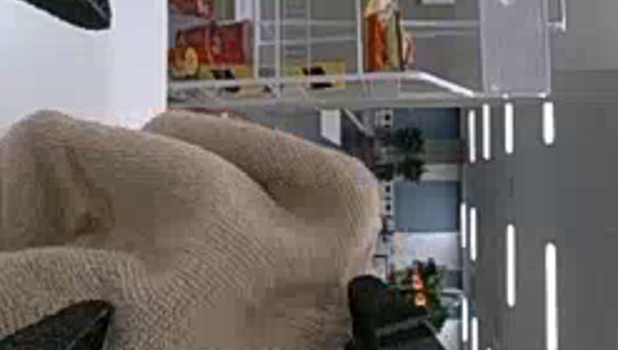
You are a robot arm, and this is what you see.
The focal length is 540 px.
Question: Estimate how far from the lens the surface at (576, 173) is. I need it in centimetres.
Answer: about 518.5 centimetres

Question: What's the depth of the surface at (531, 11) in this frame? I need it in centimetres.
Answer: about 157.8 centimetres

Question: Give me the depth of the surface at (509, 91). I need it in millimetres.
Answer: about 1559 millimetres

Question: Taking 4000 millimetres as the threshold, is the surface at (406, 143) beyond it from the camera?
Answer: yes

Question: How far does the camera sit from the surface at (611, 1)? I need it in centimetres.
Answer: about 195.5 centimetres

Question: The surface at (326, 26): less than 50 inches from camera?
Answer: no

